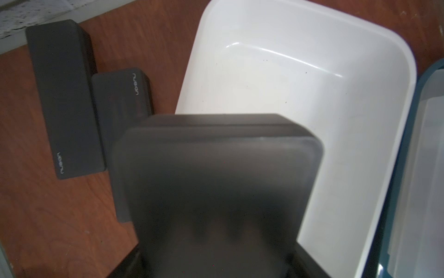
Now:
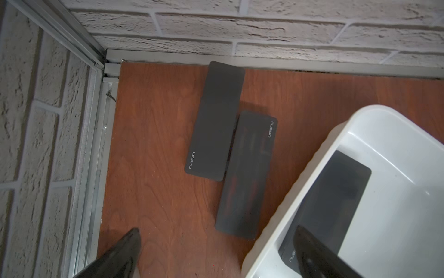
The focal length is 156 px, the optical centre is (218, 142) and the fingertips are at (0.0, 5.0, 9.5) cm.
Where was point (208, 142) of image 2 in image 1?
[70, 134]
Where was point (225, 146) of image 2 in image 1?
[92, 129]
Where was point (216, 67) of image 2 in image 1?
[35, 34]
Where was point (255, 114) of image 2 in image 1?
[109, 74]
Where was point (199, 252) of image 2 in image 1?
[125, 247]
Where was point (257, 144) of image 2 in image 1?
[130, 109]
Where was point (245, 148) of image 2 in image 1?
[117, 121]
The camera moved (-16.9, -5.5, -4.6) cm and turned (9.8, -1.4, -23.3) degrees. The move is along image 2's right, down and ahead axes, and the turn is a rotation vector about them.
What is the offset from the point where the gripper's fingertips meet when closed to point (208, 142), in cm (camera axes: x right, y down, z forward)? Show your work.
Match in image 1: (70, 134)
Lens distortion: small
With the camera's turn undone = (70, 134) rotated by (-9.8, 1.4, 23.3) degrees = (90, 105)
Parallax in x = 90 − 208 = -118 px
Pixels from centre = 90 − 218 = -128 px
Depth = (focal length × move right − pixels from centre × move ahead) / parallax = (156 × (-16.9) − (-128) × (-4.6)) / (-118) = (-2636.4 − 588.8) / (-118) = -3225.2 / (-118) = 27.3 cm
Right of the camera = (x − centre x) × depth / focal length = (208 − 218) × 27.3 / 156 = -1.8 cm
Down from the camera = (y − centre y) × depth / focal length = (142 − 142) × 27.3 / 156 = 0.0 cm
Offset = (right, down, depth) − fingertips = (-1.8, 0.0, 27.3) − (0.0, 5.0, 9.5) = (-1.8, -5.0, 17.8) cm
Between the fingers? no
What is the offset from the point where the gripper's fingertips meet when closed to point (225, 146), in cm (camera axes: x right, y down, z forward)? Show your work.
Match in image 1: (92, 129)
Lens distortion: small
With the camera's turn undone = (92, 129) rotated by (-9.8, 1.4, 23.3) degrees = (111, 109)
Parallax in x = 111 − 225 = -114 px
Pixels from centre = 111 − 218 = -107 px
Depth = (focal length × move right − pixels from centre × move ahead) / parallax = (156 × (-16.9) − (-107) × (-4.6)) / (-114) = (-2636.4 − 492.2) / (-114) = -3128.6 / (-114) = 27.4 cm
Right of the camera = (x − centre x) × depth / focal length = (225 − 218) × 27.4 / 156 = 1.2 cm
Down from the camera = (y − centre y) × depth / focal length = (146 − 142) × 27.4 / 156 = 0.7 cm
Offset = (right, down, depth) − fingertips = (1.2, 0.7, 27.4) − (0.0, 5.0, 9.5) = (1.2, -4.3, 17.9) cm
Between the fingers? no
